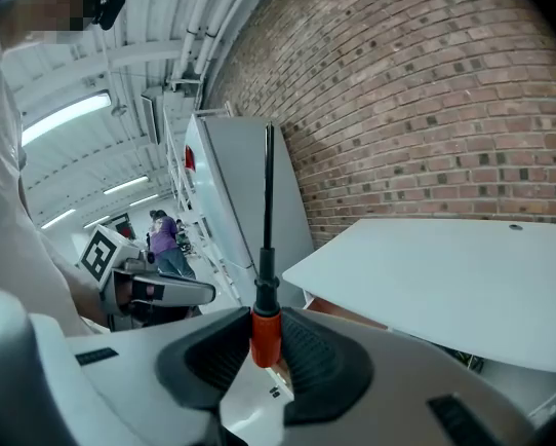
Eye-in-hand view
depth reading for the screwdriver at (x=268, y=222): 9.3cm
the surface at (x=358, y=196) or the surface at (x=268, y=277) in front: The surface at (x=268, y=277)
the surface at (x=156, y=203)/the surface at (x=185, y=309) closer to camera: The surface at (x=185, y=309)
